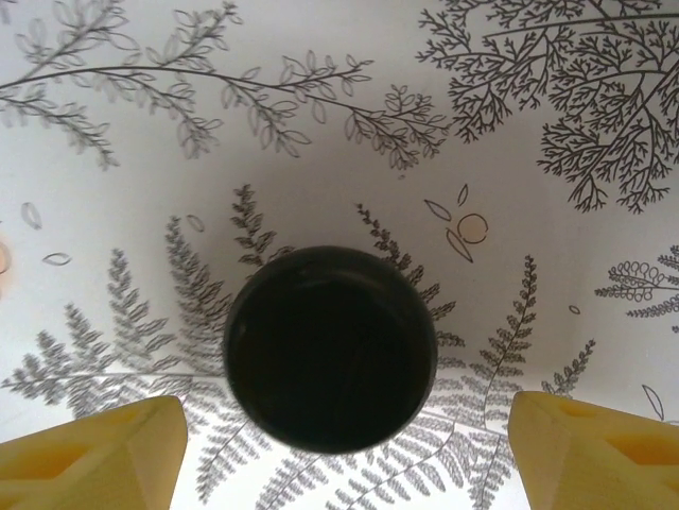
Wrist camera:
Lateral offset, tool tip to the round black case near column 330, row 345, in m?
Left 0.004 meters
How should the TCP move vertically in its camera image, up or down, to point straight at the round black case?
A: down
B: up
B
